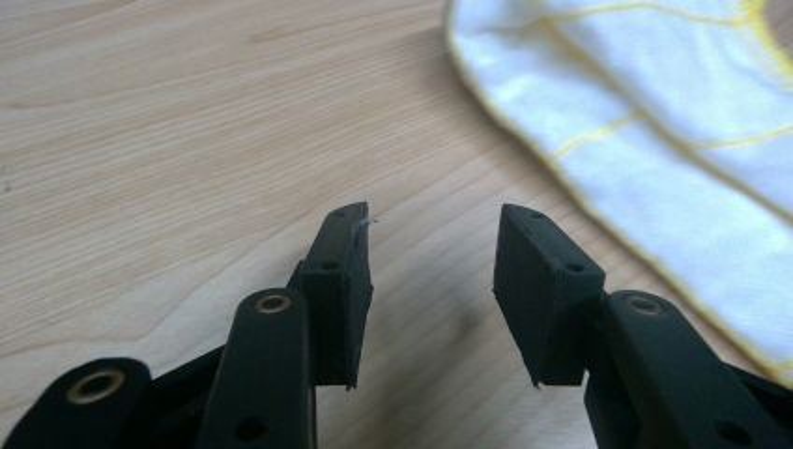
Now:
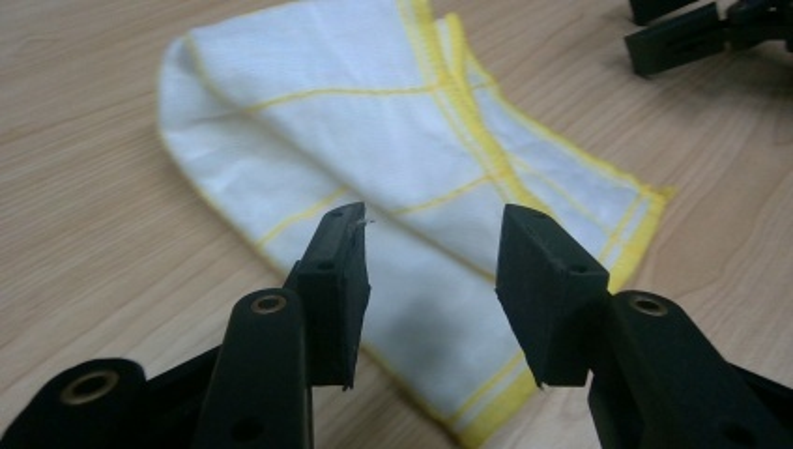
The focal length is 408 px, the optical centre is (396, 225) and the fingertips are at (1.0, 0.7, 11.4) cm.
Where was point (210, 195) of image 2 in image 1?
[497, 103]
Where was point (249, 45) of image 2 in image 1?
out of view
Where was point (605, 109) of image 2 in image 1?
out of view
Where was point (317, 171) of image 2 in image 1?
[612, 93]
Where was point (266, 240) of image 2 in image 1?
[560, 154]
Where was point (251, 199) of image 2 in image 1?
[542, 112]
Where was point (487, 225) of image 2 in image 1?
out of view
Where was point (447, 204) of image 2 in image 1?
[766, 145]
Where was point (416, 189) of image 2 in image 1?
[732, 124]
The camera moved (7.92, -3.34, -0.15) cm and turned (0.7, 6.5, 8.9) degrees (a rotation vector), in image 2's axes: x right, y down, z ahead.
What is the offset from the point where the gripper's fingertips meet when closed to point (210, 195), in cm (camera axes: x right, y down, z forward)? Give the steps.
Match in image 1: (497, 103)
Lens distortion: small
Without the rotation = (497, 103) rotated by (-0.7, -6.5, -8.9) degrees = (430, 100)
Shift in x = 430 - 210 = 220 px
Pixels from centre = 430 - 396 = 34 px
Depth = (focal length * move right - pixels from centre * move ahead) / shift = (408 * 7.92 - 34 * (-0.15)) / 220 = (3231.36 - (-5.1)) / 220 = 3236.46 / 220 = 14.7 cm
Right of the camera = (x - centre x) * depth / focal length = (210 - 396) * 14.7 / 408 = -6.7 cm
Down from the camera = (y - centre y) * depth / focal length = (195 - 225) * 14.7 / 408 = -1.1 cm
Offset = (right, down, depth) - fingertips = (-6.7, -1.1, 14.7) - (1.0, 0.7, 11.4) = (-7.7, -1.8, 3.3) cm
Between the fingers? no
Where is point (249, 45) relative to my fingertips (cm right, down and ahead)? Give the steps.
Match in image 1: out of view, so can't triangulate
Estimated depth: about 14.0 cm
Right of the camera = (x - centre x) * depth / focal length = (249 - 396) * 14.0 / 408 = -5.0 cm
Down from the camera = (y - centre y) * depth / focal length = (45 - 225) * 14.0 / 408 = -6.2 cm
Offset = (right, down, depth) - fingertips = (-5.0, -6.2, 14.0) - (1.0, 0.7, 11.4) = (-6.0, -6.9, 2.6) cm
Between the fingers? no
